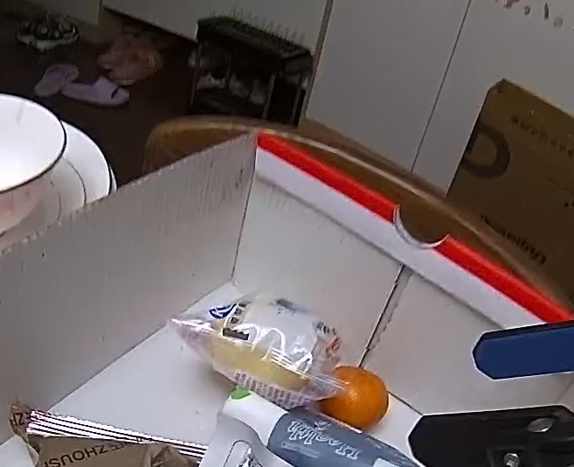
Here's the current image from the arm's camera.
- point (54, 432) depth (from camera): 10.7 inches
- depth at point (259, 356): 11.5 inches
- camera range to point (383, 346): 13.9 inches
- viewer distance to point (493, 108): 63.9 inches
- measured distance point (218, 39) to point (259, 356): 74.8 inches
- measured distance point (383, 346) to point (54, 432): 7.1 inches
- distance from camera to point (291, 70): 78.7 inches
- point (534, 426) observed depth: 6.5 inches
